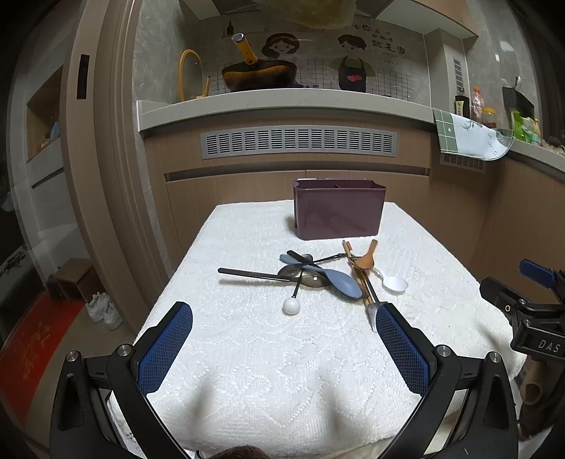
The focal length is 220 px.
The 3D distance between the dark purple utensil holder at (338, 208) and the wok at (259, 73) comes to 59 cm.
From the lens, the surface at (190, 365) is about 19 cm away.
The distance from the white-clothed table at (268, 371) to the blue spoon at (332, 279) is 15 cm.
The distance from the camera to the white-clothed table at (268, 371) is 19 cm.
